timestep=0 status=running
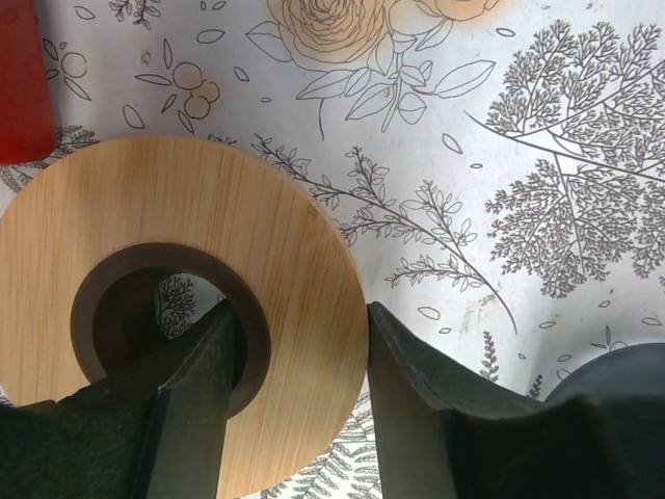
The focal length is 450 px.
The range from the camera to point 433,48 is 14cm.
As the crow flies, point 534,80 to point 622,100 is 3cm.
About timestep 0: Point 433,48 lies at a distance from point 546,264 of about 8cm.
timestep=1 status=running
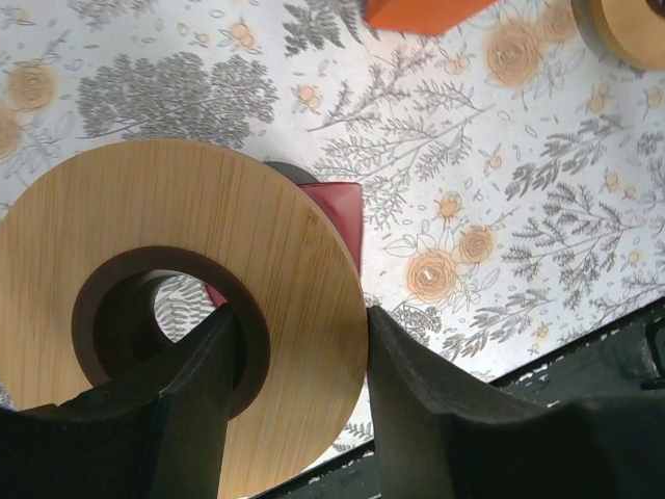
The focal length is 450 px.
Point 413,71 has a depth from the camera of 32cm.
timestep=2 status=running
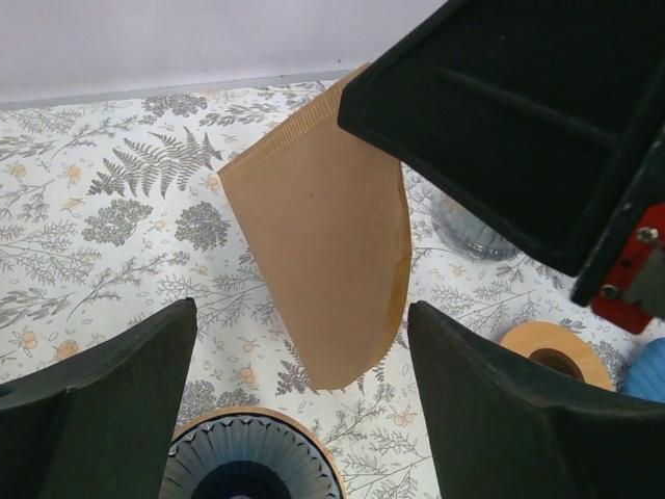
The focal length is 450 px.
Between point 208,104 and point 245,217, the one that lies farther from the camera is point 208,104.
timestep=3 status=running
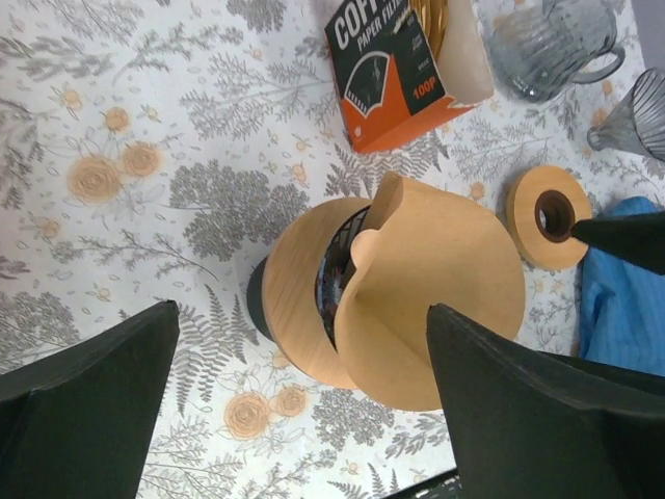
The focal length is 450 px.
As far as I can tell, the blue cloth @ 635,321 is 52cm from the camera.
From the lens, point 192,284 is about 38cm away.
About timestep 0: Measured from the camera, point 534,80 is 15cm away.
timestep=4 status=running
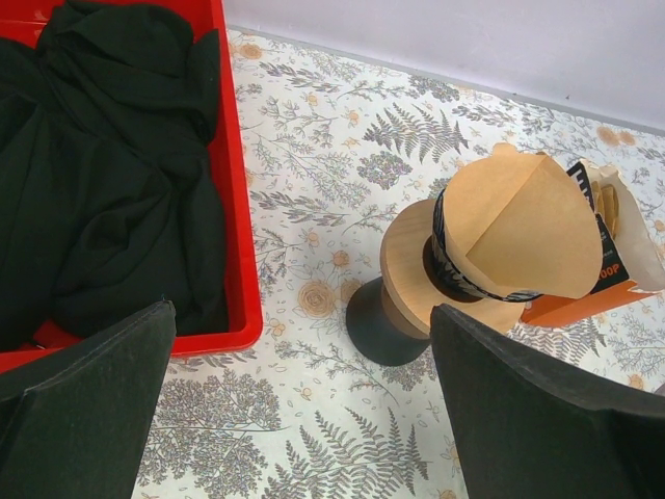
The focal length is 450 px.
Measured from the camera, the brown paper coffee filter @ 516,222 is 32cm away.
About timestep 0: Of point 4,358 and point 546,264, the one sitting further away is point 546,264.
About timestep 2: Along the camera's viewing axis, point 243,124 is 57cm out.
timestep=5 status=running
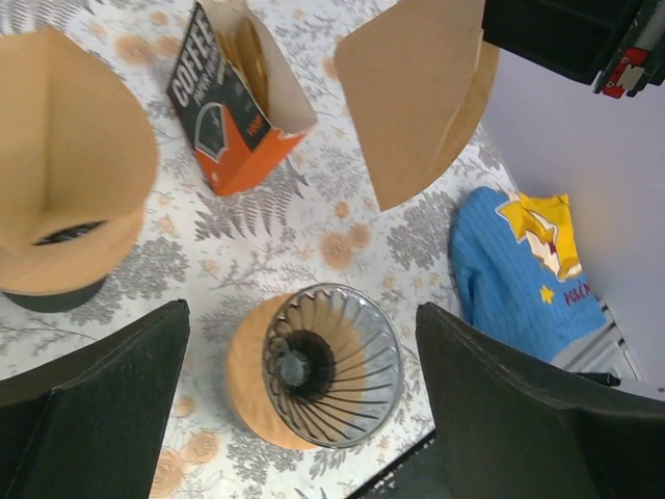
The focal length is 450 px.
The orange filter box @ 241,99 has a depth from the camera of 38cm.
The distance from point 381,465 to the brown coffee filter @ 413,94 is 39cm.
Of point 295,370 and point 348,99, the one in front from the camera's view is point 348,99.
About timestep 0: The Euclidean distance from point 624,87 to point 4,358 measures 21cm.
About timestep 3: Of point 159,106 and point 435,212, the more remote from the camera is point 159,106.
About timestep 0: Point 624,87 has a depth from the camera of 15cm.
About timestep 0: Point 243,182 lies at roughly 12cm from the camera.
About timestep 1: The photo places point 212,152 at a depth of 12cm.
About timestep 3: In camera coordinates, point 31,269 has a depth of 33cm.
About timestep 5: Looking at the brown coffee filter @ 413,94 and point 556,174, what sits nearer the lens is the brown coffee filter @ 413,94.
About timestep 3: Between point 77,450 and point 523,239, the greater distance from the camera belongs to point 523,239.
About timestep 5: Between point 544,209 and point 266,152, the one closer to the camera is point 266,152.
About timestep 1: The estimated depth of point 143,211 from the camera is 12cm.
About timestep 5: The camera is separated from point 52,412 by 7cm.
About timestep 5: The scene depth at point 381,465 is 48cm.
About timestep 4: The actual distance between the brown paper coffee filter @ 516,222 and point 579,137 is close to 49cm.
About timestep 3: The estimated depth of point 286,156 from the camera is 42cm.
